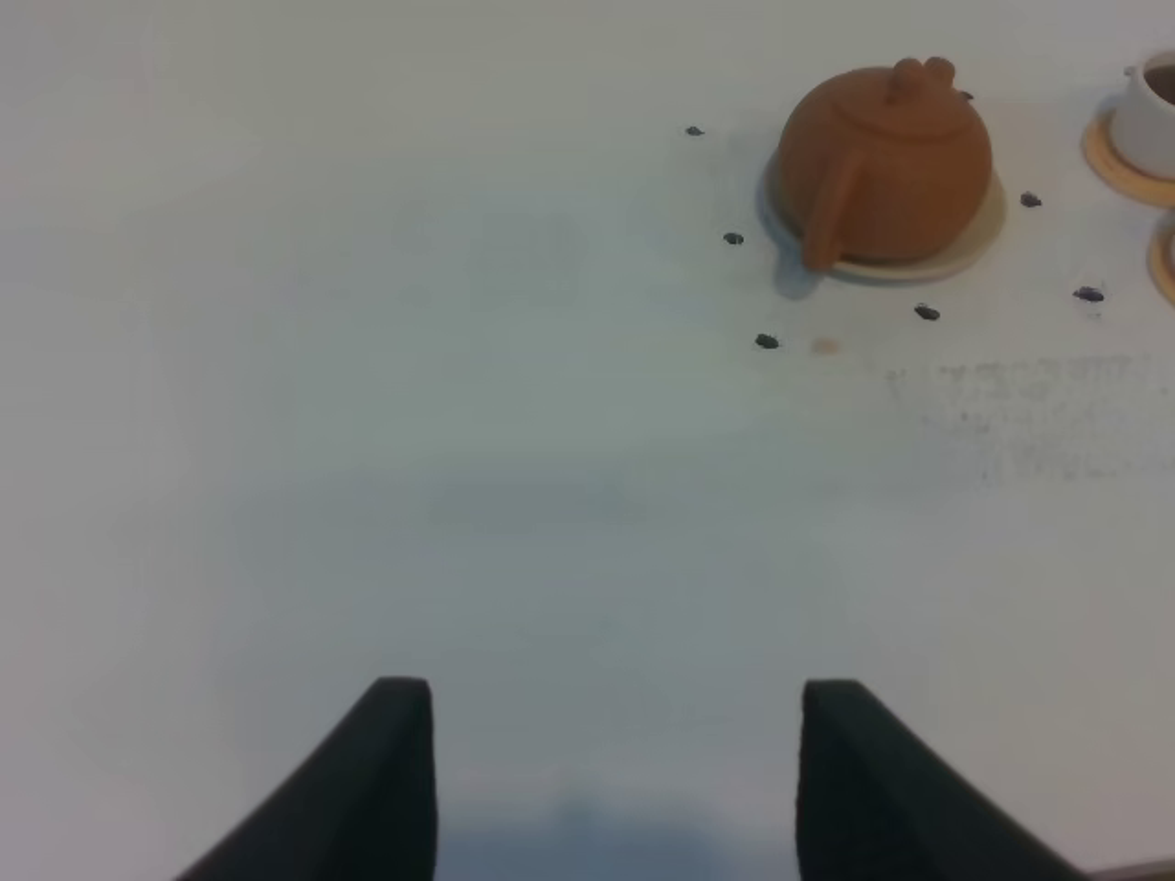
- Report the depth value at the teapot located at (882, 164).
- approximately 431 millimetres
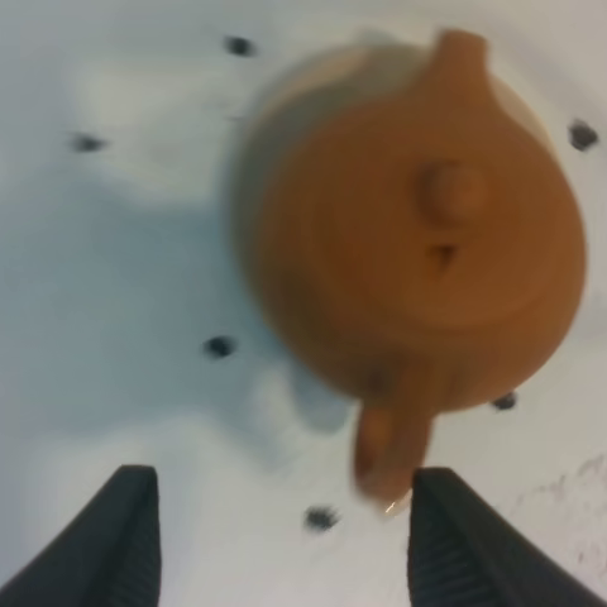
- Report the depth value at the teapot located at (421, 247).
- approximately 172 millimetres
